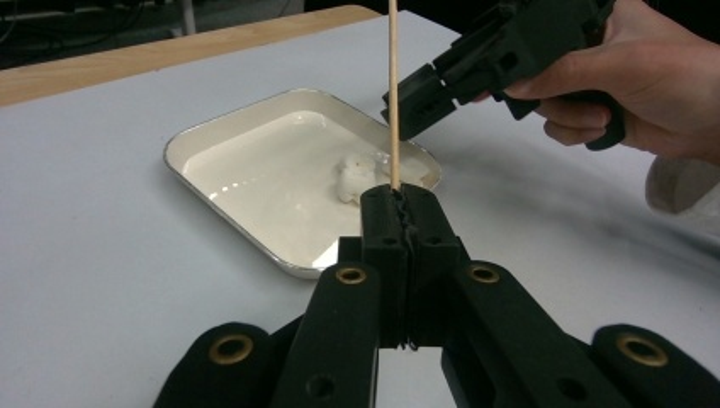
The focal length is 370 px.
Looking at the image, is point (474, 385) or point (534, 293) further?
point (534, 293)

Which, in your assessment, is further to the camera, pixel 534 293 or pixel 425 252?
pixel 534 293

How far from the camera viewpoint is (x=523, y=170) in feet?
1.061

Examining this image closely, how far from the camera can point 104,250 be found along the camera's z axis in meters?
0.200

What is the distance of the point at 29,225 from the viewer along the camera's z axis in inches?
8.00

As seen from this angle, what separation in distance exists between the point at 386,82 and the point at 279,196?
211 mm

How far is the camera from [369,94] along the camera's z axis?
0.373 meters

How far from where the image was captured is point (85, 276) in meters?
0.188

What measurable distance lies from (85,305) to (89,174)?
0.327ft

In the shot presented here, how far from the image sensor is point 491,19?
0.235 metres

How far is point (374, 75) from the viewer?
0.403m

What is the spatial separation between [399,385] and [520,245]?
136 mm

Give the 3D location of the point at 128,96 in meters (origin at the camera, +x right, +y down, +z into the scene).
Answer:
(-0.192, -0.090, 0.303)

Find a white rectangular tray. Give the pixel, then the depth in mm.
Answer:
[211,135], 268 mm

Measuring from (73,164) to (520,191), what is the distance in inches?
12.83

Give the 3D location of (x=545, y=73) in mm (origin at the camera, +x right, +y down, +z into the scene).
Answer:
(100, -70, 197)

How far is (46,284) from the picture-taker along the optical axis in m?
0.182

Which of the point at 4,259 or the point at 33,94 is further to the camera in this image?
the point at 33,94

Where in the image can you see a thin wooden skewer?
(393, 84)
